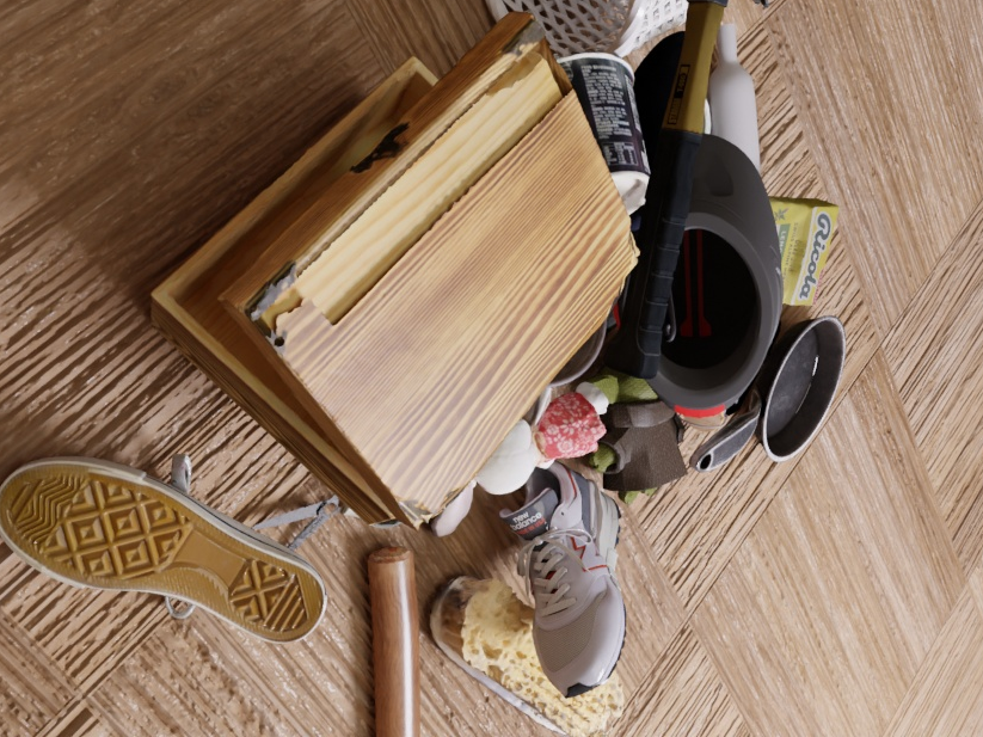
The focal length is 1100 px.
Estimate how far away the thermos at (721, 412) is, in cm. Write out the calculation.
Opposite edges: (675, 412), (779, 322)
Physical span across the line of sight ≈ 14.8 cm
Span in pixels = √((779 - 675)² + (412 - 322)²) = 138 px
Distance = focal length · physical span / span in pixels = 1100 · 14.8 / 138 = 118.0 cm
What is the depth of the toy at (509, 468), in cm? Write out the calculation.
Opposite edges: (430, 523), (603, 423)
Physical span across the line of sight ≈ 17.9 cm
Span in pixels = √((603 - 430)² + (523 - 423)²) = 200 px
Distance = focal length · physical span / span in pixels = 1100 · 17.9 / 200 = 98.5 cm
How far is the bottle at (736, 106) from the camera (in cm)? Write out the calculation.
Opposite edges: (730, 23), (744, 154)
Physical span across the line of sight ≈ 14.7 cm
Span in pixels = √((744 - 730)² + (154 - 23)²) = 132 px
Distance = focal length · physical span / span in pixels = 1100 · 14.7 / 132 = 122.5 cm
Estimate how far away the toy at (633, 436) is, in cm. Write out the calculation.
Opposite edges: (628, 375), (628, 502)
Physical span across the line of sight ≈ 13.1 cm
Span in pixels = 502 - 375 = 127 px
Distance = focal length · physical span / span in pixels = 1100 · 13.1 / 127 = 113.5 cm
